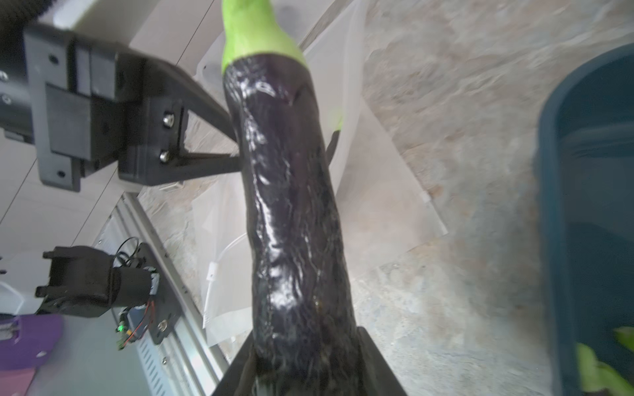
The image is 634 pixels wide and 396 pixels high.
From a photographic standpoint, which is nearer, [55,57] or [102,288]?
[55,57]

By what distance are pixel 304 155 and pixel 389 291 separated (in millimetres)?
212

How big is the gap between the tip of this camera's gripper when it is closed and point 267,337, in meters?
0.034

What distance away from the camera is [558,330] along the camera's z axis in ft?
0.546

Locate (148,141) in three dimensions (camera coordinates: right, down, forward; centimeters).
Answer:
(-9.9, -4.0, 13.8)

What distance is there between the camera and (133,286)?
0.381 meters

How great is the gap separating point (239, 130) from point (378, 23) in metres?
0.382

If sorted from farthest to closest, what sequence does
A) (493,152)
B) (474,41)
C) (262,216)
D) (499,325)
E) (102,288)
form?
1. (102,288)
2. (474,41)
3. (493,152)
4. (499,325)
5. (262,216)

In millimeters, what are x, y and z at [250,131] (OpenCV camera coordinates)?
(-18, -23, 72)

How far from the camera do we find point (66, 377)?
19.45 inches

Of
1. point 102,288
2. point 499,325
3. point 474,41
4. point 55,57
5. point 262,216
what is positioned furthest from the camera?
point 102,288

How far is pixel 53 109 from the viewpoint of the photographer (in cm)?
10.6

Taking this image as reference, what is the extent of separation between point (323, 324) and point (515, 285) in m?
0.218

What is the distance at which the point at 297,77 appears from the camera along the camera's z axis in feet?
0.242

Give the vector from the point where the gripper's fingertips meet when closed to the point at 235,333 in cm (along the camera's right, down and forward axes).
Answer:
(-10.3, 11.4, 22.2)

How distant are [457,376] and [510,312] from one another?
6.9 cm

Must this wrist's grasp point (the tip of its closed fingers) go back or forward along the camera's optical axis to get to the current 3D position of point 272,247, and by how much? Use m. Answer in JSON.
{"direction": "back", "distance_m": 0.026}

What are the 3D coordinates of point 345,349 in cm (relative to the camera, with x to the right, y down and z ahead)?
(1.2, 4.0, 6.8)

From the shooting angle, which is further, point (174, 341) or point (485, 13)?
point (174, 341)

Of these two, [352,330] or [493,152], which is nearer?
[352,330]

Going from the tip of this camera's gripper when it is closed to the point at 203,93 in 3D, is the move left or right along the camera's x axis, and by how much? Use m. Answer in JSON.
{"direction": "left", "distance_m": 0.066}

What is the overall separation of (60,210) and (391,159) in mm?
744

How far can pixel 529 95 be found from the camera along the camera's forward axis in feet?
0.734

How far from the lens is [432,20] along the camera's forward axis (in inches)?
11.72

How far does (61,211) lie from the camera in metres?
0.535

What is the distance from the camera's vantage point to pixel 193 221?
43.2 centimetres

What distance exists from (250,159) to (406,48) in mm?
340
